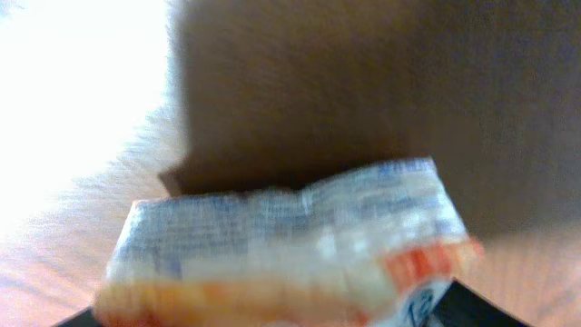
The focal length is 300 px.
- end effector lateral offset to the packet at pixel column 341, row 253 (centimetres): 1.1 right
